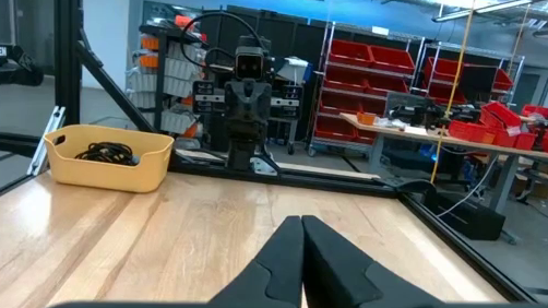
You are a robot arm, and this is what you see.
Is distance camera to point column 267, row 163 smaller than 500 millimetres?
no
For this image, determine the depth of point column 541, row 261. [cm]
Depth: 244.2 centimetres.
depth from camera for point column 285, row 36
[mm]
4138 millimetres or so.
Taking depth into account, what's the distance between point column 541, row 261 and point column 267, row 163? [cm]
Somewhere around 260.0 centimetres.
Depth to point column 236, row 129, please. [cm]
It's 71.9 centimetres away.
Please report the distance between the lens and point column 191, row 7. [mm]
4631 millimetres from the camera.
